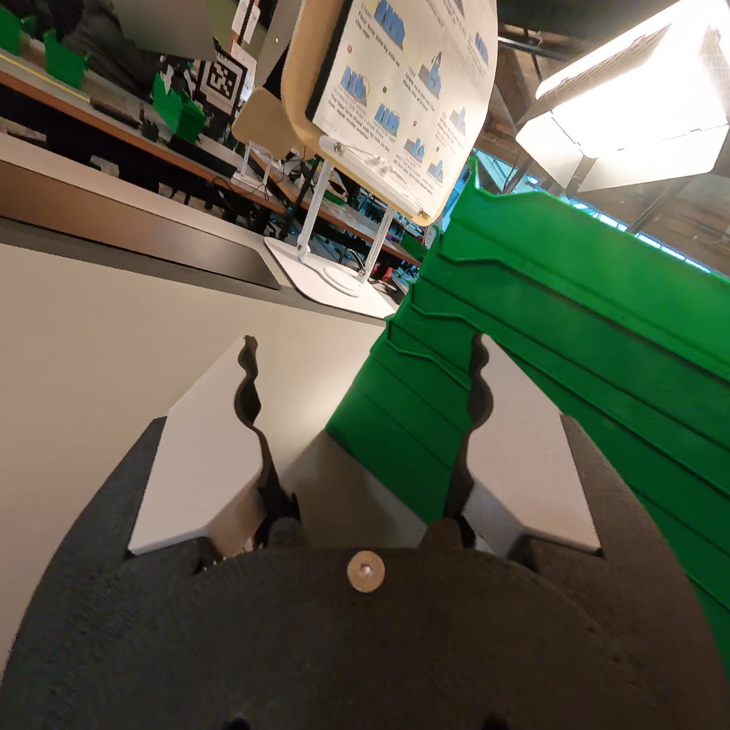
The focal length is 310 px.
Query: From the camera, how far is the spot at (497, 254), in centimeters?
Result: Depth: 14.0 centimeters.
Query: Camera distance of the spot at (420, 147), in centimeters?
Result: About 47.1 centimeters from the camera.
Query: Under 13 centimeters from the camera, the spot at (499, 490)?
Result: Yes.
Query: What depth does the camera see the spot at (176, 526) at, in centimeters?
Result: Estimated at 6.1 centimeters.
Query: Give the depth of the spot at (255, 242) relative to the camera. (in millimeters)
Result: The depth is 435 millimeters.
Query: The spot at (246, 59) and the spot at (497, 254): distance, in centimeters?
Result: roughly 503.7 centimeters
